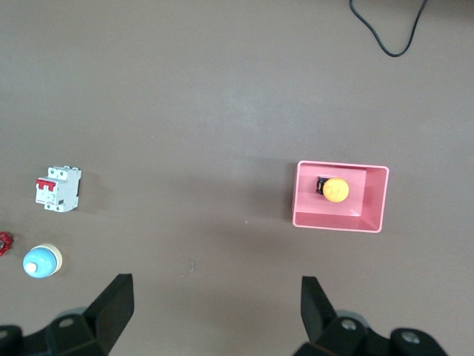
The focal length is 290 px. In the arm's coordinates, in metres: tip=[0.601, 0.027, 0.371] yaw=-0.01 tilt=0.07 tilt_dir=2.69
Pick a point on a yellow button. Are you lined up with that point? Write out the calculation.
Yellow button: at (336, 187)
Spot straight below the gripper: (243, 193)
Offset right in the image ≈ 0.149 m
Offset up in the image ≈ 0.020 m
Image right, in the arm's axes = (cos(yaw), sin(yaw)) = (cos(-0.01), sin(-0.01)) = (1.000, -0.010)
Image up, in the arm's axes = (-sin(yaw), cos(yaw)) = (0.010, 1.000)
Move = offset right × image right + offset up × image up = 0.149 × (1.000, -0.010) + 0.020 × (0.010, 1.000) = (0.149, 0.019) m
Target = tip + move = (0.601, 0.027) + (0.149, 0.019) = (0.750, 0.046) m
Length of the move = √(0.149² + 0.019²) = 0.150 m
Lined up (within 0.02 m)? 0.150 ≥ 0.02, so no
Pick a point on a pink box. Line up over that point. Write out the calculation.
Pink box: at (359, 213)
Spot straight below the gripper: (243, 193)
Offset right in the image ≈ 0.215 m
Offset up in the image ≈ -0.038 m
Image right, in the arm's axes = (cos(yaw), sin(yaw)) = (cos(-0.01), sin(-0.01)) = (1.000, -0.010)
Image up, in the arm's axes = (-sin(yaw), cos(yaw)) = (0.010, 1.000)
Move = offset right × image right + offset up × image up = 0.215 × (1.000, -0.010) + (-0.038) × (0.010, 1.000) = (0.215, -0.040) m
Target = tip + move = (0.601, 0.027) + (0.215, -0.040) = (0.816, -0.013) m
Length of the move = √(0.215² + (-0.040)²) = 0.219 m
Lined up already (within 0.02 m)? 0.219 ≥ 0.02, so no
